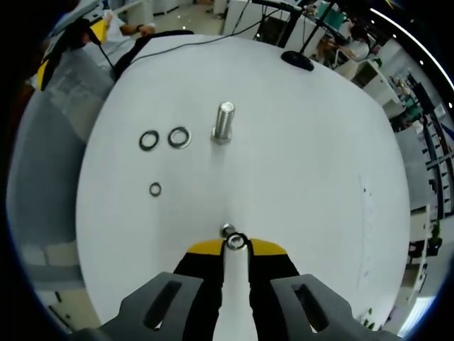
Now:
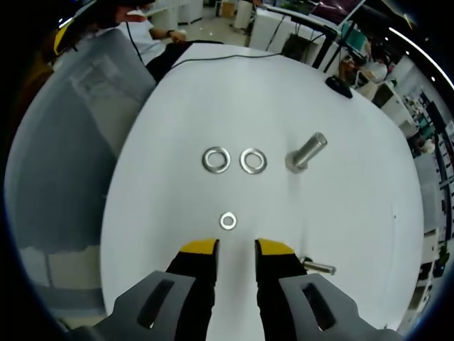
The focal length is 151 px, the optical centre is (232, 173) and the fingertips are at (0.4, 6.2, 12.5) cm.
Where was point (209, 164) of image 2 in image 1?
[144, 144]
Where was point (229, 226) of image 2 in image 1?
[157, 194]
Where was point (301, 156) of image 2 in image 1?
[220, 128]
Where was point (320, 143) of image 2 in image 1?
[226, 112]
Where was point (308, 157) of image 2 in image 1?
[225, 128]
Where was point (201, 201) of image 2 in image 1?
[137, 175]
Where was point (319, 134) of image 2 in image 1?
[227, 103]
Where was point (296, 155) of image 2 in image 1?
[217, 127]
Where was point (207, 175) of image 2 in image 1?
[142, 153]
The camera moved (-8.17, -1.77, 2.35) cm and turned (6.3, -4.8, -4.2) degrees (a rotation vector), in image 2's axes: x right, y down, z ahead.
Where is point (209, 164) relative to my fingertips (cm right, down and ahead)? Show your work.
Match in image 1: (144, 144)
Lens distortion: too large to triangulate
Depth ≈ 18.3 cm
Right of the camera = (x - centre x) · depth / focal length = (209 - 232) · 18.3 / 151 = -2.8 cm
Down from the camera = (y - centre y) · depth / focal length = (164 - 173) · 18.3 / 151 = -1.1 cm
From the fingertips = (right, down, depth) - fingertips = (-2.8, -1.1, 18.3) - (0.4, 6.2, 12.5) = (-3.2, -7.3, 5.8) cm
If I closed now, would that point be between the fingertips? no
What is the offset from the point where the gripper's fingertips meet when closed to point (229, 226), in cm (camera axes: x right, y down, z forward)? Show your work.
Match in image 1: (157, 194)
Lens distortion: too large to triangulate
Depth ≈ 15.9 cm
Right of the camera ≈ -0.3 cm
Down from the camera ≈ 5.8 cm
From the fingertips = (right, down, depth) - fingertips = (-0.3, 5.8, 15.9) - (0.4, 6.2, 12.5) = (-0.7, -0.4, 3.4) cm
If I closed now, would that point be between the fingertips? no
